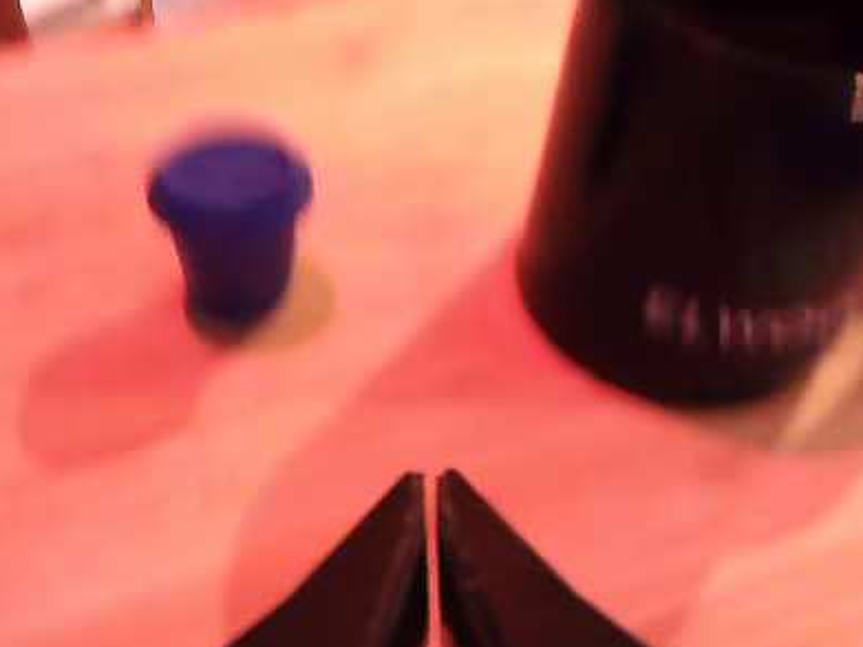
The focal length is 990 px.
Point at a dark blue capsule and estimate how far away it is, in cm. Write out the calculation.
Position in the image: (230, 219)
Edges: (177, 252), (308, 203)
Size in pixels = √((308 − 177)² + (252 − 203)²) = 140 px
Real size ≈ 3.1 cm
Distance from the camera = focal length × real size / size in pixels = 990 × 3.1 / 140 = 21.9 cm
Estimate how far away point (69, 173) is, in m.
0.273
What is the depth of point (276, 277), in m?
0.235
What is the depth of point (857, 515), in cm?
22.0
